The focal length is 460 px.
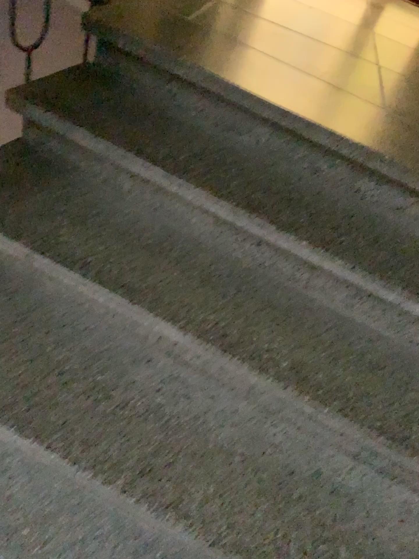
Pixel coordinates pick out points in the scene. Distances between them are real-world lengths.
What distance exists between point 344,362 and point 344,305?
172 mm

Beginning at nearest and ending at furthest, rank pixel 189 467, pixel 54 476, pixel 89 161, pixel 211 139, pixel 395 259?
pixel 189 467 < pixel 54 476 < pixel 395 259 < pixel 89 161 < pixel 211 139

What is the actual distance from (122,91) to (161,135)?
24cm

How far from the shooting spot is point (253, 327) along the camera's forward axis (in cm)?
111

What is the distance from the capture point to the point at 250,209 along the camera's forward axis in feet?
3.87

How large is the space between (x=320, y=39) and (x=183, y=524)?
201 cm

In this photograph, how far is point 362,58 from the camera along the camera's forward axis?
2.06 meters

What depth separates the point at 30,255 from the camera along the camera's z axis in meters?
1.11

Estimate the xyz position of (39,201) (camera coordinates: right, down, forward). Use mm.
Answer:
(-447, -192, 1225)

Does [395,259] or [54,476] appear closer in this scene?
[54,476]

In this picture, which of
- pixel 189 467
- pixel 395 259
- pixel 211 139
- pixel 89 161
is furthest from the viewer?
pixel 211 139

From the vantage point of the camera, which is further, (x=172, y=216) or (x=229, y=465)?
(x=172, y=216)

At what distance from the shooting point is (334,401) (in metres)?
1.02

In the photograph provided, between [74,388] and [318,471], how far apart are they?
589 mm

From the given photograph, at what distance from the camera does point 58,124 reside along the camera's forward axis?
1.23m

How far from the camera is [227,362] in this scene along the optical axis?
1.04 m

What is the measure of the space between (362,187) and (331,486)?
80cm

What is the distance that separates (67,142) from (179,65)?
389 millimetres

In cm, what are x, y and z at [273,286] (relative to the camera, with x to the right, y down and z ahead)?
(17, 3, 123)

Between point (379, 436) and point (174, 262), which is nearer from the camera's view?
point (379, 436)

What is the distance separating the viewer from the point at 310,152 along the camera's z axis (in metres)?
1.34

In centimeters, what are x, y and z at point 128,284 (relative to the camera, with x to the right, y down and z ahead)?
(-19, 2, 110)

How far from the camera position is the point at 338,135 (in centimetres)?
128
